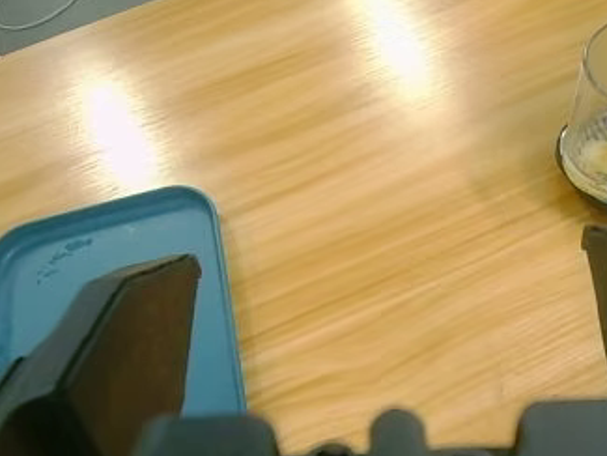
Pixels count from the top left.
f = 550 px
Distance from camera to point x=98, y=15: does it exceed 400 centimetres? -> Nope.
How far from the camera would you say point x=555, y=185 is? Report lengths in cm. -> 37.9 centimetres or so.
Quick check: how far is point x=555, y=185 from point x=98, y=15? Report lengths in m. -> Estimated: 1.800 metres.
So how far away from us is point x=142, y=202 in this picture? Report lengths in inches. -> Roughly 17.2 inches.
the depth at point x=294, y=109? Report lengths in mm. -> Roughly 469 millimetres.
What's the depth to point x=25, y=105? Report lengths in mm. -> Its depth is about 532 millimetres.
